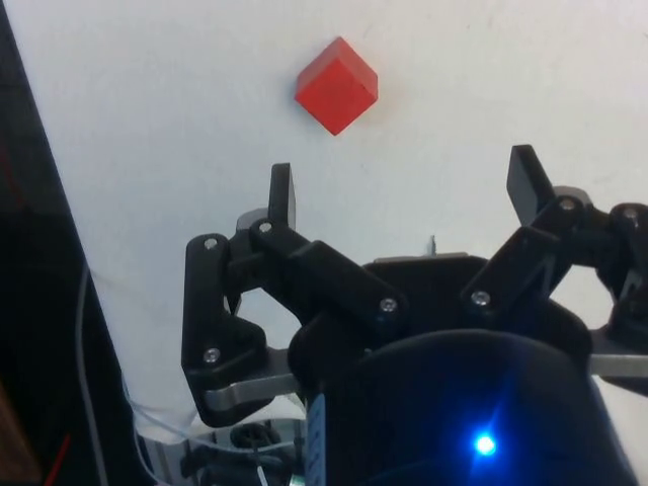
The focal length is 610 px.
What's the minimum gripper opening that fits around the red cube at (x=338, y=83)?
Around 2.5 inches, I'd say.
